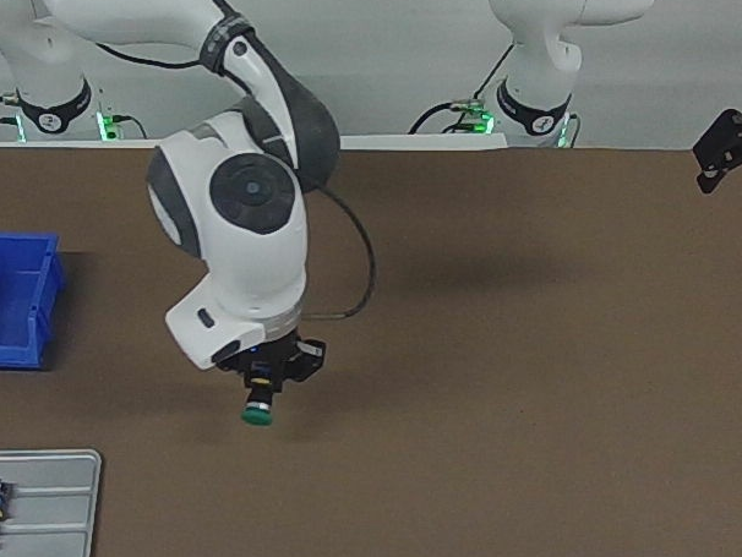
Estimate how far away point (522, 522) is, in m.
0.889
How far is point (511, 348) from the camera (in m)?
1.028
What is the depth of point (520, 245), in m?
1.134
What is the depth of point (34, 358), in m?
0.974
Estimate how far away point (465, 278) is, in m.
1.100
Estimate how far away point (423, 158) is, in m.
1.241
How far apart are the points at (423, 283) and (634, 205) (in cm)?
38.1
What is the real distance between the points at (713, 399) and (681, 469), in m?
0.123
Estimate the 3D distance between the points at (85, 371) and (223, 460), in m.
0.225
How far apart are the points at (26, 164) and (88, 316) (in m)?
0.328
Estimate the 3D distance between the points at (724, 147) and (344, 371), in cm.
50.8
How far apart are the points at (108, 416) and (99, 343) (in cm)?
11.1
